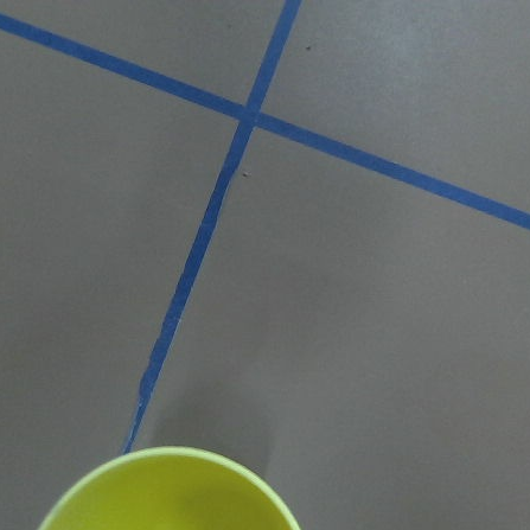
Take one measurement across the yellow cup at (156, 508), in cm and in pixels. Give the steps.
Physical size ≈ 7.9 cm
Endpoints: (53, 508), (287, 508)
Size in pixels = 287 − 53 = 234 px
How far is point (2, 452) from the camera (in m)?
0.361
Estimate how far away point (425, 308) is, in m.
0.374
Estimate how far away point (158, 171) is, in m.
0.366
